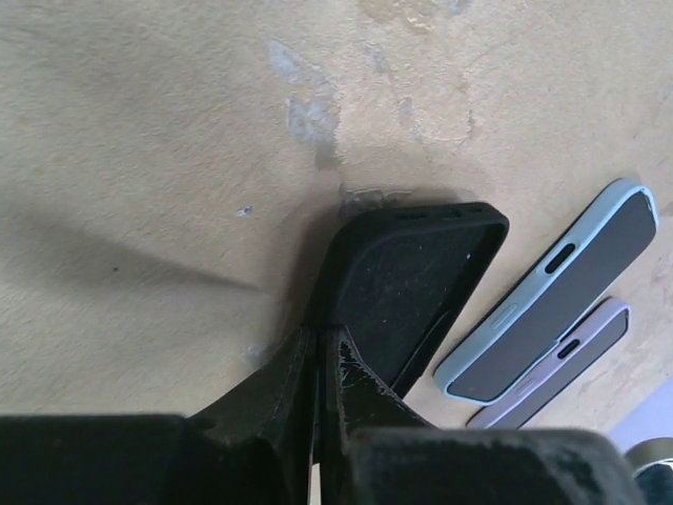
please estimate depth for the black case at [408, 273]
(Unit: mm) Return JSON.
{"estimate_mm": 165}

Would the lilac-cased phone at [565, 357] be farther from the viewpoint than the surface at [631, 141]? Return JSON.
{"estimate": true}

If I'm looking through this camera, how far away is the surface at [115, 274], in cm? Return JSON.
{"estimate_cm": 12.2}

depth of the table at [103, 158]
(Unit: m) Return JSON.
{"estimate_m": 0.103}

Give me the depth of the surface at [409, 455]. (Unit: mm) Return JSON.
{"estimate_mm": 32}

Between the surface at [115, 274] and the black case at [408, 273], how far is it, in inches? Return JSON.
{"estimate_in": 3.8}

